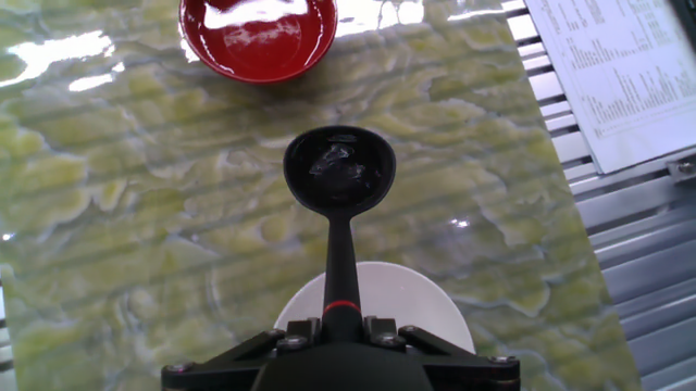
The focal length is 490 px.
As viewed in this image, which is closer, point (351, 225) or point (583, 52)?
point (351, 225)

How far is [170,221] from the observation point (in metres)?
0.51

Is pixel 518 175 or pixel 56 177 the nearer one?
pixel 56 177

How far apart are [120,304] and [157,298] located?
35 millimetres

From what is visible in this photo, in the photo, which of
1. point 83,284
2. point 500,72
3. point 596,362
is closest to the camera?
point 83,284

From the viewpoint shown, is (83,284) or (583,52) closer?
(83,284)

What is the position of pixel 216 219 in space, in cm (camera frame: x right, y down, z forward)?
(-14.1, 3.0, 51.4)

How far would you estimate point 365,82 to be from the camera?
0.57 meters

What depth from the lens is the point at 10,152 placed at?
0.51 meters

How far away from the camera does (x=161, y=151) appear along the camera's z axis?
1.718 ft

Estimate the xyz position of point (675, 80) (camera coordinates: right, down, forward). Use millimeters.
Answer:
(405, -138, 614)

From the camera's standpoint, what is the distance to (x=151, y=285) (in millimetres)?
493

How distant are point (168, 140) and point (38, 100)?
14.1 cm

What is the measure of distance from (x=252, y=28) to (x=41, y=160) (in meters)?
0.26

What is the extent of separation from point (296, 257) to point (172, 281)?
0.13m

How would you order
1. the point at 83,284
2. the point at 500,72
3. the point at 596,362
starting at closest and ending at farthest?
the point at 83,284
the point at 596,362
the point at 500,72

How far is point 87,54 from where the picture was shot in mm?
538

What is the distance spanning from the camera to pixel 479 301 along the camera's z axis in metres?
0.53

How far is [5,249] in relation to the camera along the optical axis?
486mm

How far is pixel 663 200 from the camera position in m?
0.58

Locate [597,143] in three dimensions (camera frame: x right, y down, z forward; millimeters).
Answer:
(290, -56, 583)

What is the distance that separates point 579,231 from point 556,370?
153mm

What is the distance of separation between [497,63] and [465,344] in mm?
335
